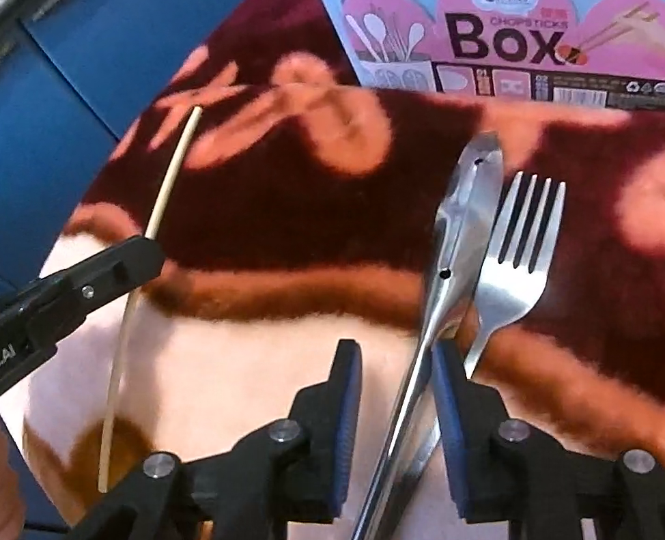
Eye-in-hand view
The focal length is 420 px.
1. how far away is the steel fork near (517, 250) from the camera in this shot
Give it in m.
0.135 metres
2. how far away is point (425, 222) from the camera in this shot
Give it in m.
0.158 metres
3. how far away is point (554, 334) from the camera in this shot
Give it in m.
0.120 metres
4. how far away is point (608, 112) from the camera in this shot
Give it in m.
0.149 metres
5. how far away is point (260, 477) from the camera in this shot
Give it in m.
0.069 metres
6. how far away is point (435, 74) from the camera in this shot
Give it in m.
0.191 metres
